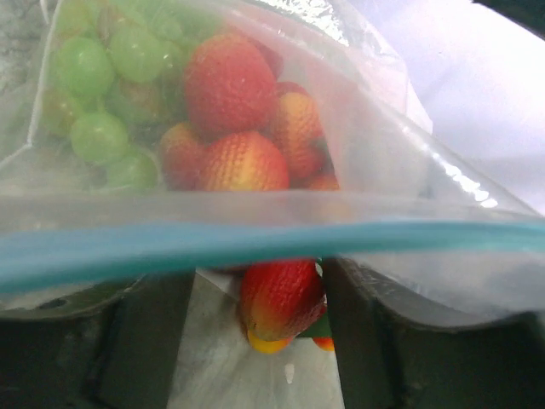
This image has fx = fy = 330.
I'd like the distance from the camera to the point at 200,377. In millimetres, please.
Roughly 145 mm
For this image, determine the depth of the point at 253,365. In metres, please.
Roughly 0.169 m
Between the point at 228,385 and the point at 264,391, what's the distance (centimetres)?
Roughly 2.5 cm
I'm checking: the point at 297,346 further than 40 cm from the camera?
No
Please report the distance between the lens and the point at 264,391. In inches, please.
Roughly 6.7 in
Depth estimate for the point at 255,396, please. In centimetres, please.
Roughly 16.5 cm
